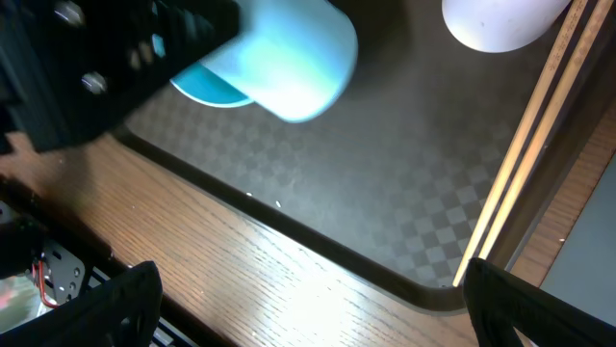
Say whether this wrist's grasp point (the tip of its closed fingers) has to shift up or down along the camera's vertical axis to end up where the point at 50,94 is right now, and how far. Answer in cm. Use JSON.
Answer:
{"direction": "up", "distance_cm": 5.8}

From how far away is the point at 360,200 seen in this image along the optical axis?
0.262 metres

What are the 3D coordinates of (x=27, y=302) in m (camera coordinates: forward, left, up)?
(0.352, 0.315, -0.148)

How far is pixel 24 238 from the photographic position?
35.5 cm

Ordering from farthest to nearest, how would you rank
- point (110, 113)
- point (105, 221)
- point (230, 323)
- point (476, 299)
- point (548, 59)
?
point (105, 221), point (230, 323), point (548, 59), point (110, 113), point (476, 299)

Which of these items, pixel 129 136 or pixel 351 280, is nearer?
pixel 351 280

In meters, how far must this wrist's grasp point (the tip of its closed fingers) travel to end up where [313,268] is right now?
0.196

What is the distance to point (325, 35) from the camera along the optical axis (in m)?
0.166

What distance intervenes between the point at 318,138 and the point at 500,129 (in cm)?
13.8

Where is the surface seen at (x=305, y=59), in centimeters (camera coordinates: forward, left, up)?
(16.3, 0.0, 5.9)

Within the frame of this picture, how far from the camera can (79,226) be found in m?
0.378

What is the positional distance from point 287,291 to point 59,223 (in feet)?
1.017

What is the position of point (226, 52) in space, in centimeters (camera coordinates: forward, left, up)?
(15.5, 3.9, 5.9)

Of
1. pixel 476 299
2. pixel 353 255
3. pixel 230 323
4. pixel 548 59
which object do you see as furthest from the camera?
pixel 230 323

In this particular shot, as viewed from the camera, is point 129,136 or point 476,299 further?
point 129,136

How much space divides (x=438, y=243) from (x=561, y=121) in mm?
119

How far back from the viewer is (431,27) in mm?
234

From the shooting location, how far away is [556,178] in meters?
0.206

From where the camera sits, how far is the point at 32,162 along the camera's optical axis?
39.6 cm

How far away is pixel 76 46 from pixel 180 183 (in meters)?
0.239

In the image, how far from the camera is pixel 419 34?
0.238 m

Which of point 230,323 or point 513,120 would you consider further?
point 230,323

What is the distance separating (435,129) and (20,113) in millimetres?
237

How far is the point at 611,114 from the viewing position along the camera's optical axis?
0.205m

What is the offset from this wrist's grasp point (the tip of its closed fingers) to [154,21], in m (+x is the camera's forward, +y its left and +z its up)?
(0.022, 0.057, 0.091)

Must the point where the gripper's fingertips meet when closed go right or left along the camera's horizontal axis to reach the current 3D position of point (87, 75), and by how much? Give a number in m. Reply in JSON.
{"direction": "left", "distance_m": 0.071}

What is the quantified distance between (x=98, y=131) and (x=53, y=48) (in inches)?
1.11
